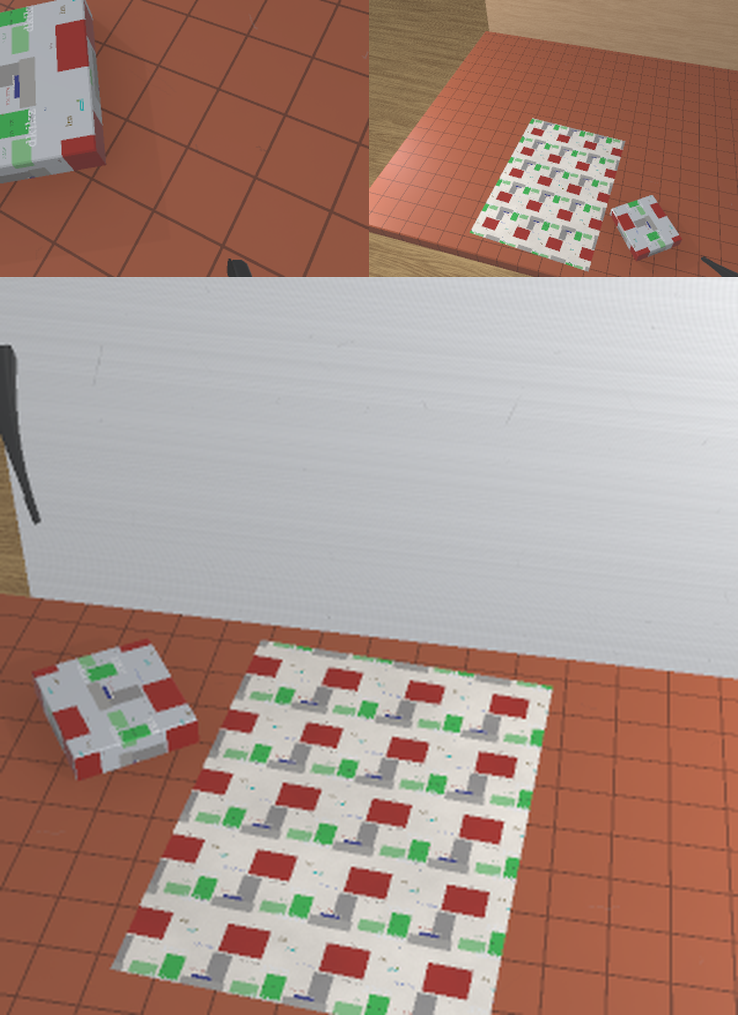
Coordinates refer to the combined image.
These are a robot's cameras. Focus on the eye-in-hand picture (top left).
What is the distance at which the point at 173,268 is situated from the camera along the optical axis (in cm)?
23.1

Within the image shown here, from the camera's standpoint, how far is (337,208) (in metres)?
0.235

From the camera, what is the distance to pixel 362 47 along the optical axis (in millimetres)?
264

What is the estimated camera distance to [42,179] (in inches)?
9.96

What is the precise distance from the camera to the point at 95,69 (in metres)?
0.267

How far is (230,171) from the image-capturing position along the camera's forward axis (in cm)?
24.6

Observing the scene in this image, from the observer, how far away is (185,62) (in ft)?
0.889

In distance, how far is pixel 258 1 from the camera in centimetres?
28.1

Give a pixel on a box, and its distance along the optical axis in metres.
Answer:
(17, 96), 0.248 metres
